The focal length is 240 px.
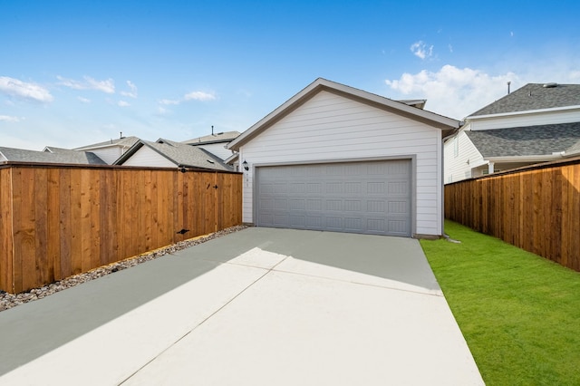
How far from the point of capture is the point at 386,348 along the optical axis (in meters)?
2.06

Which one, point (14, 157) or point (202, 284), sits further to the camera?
point (14, 157)

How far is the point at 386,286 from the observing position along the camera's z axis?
11.1 ft

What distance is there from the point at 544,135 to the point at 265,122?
14.1m

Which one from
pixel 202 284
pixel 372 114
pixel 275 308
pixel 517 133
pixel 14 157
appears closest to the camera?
pixel 275 308

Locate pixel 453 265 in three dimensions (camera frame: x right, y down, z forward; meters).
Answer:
(2.94, 1.31, 4.29)

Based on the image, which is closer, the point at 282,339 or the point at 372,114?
the point at 282,339

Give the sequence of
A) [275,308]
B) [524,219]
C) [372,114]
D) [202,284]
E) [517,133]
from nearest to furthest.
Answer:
[275,308] → [202,284] → [524,219] → [372,114] → [517,133]

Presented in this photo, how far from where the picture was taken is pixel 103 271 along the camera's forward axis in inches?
164

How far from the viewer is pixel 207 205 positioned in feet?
22.9

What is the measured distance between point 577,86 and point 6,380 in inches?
907

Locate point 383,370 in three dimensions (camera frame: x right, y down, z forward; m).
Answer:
(0.71, 1.35, 1.81)

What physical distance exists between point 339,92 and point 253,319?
6.72m

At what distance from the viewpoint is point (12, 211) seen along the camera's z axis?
325 centimetres

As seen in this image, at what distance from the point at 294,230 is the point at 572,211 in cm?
597

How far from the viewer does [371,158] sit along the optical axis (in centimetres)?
695

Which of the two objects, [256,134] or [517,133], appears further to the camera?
[517,133]

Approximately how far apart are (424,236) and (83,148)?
27.9m

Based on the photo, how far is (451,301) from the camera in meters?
2.93

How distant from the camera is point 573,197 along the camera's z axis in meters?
3.82

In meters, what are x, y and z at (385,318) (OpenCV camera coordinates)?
(1.02, 1.34, 2.54)

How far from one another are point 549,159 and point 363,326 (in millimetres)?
14011

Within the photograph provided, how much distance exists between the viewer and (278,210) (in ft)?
27.2
